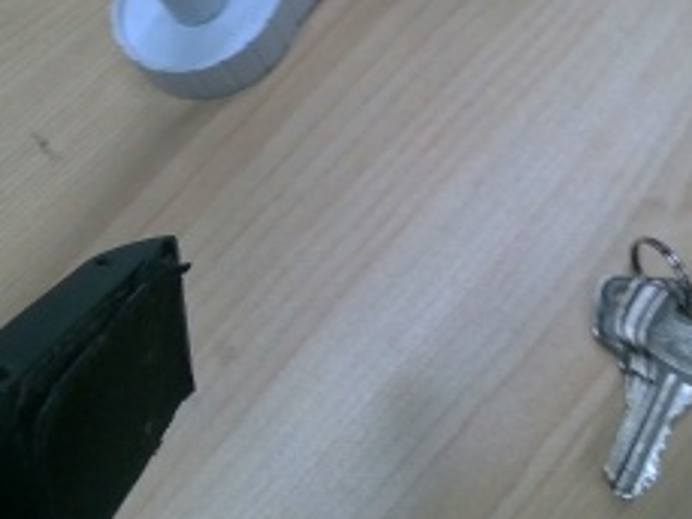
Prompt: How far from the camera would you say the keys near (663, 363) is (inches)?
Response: Around 6.0 inches.

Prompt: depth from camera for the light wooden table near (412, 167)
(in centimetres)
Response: Around 19.2 centimetres.

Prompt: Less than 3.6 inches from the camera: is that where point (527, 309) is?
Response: Nope.

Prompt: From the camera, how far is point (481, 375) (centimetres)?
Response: 17.2 centimetres.

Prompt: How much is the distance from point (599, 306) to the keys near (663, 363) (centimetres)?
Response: I'd say 2.2 centimetres.

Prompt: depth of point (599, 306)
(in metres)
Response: Looks like 0.168 metres.

